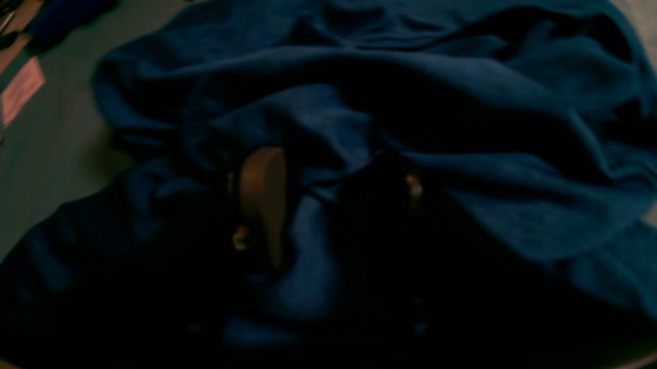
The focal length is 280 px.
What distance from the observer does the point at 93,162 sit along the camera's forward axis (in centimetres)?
23.7

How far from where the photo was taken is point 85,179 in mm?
232

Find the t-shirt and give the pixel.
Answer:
(462,128)

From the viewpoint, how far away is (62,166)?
246mm

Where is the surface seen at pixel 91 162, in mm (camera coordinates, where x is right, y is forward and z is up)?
(-202, 237, 19)

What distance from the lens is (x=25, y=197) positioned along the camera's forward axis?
0.796 feet

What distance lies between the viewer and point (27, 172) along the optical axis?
257mm

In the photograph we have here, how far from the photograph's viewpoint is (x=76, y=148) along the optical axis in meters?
0.251

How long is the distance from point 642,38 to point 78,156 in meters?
0.411

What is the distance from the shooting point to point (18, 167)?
0.872ft

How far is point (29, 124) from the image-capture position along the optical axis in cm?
29.2

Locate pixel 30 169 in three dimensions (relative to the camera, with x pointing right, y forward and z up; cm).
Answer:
(-27.8, 25.8, 1.4)
